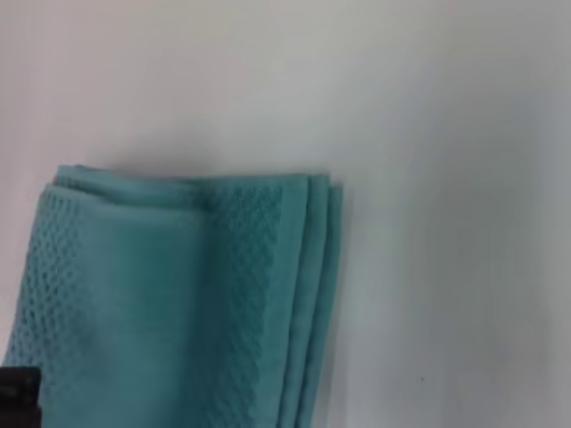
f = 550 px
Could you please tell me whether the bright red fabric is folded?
The fabric is folded, but it is teal rather than bright red.

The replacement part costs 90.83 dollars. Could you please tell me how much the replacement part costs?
90.83 dollars

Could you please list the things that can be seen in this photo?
Folded teal towel, pale surface, black part at the edge

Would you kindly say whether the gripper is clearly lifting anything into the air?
No, nothing is clearly lifted.

Need depth of the spot at pixel (384,233) from the camera. Report lengths in mm.
251 mm.

How far off is the spot at pixel (302,176) from whoever took this picture? Report lengths in mm.
258 mm.

Are the camera and the towel at (160,302) more than 430 mm apart? (yes/no)
No.

